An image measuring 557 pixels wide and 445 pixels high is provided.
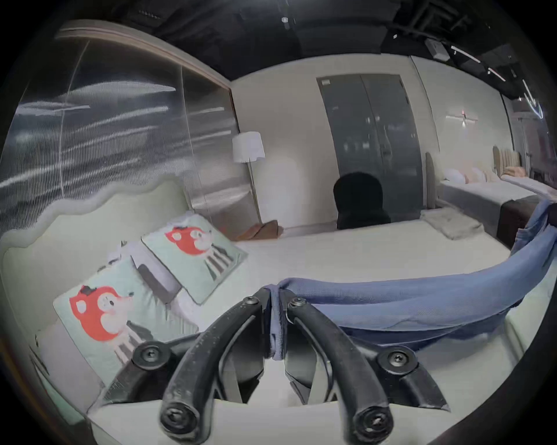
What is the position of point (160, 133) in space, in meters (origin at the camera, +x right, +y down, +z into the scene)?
(-0.952, -0.710, 0.972)

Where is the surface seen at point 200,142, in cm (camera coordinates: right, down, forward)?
(-82.4, -83.2, 148.0)

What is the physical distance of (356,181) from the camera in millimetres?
1469

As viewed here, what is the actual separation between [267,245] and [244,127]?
2.125 metres

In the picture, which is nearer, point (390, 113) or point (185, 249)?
point (185, 249)

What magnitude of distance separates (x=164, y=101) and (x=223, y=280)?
1.566 meters

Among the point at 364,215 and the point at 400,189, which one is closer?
the point at 364,215

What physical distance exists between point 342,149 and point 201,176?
1892 millimetres

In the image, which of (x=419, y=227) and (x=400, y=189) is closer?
(x=419, y=227)

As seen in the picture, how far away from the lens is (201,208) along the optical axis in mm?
1417

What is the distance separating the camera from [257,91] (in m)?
2.061

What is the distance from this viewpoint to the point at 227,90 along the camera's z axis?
6.725 feet

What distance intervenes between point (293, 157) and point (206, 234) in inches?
74.74

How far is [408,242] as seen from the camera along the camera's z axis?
637 millimetres

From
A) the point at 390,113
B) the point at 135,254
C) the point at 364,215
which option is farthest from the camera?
the point at 390,113

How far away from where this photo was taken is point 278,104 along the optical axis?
6.801ft

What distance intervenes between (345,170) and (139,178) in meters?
2.392

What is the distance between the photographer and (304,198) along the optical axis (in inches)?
96.05

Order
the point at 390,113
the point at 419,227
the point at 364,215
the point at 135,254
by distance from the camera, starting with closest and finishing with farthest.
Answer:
the point at 135,254 < the point at 419,227 < the point at 364,215 < the point at 390,113

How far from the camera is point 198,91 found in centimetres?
140.1

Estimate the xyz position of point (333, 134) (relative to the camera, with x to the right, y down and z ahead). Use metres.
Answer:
(0.777, -1.263, 2.074)

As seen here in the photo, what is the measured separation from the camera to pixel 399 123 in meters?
1.760

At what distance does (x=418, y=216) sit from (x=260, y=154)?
2.511 m
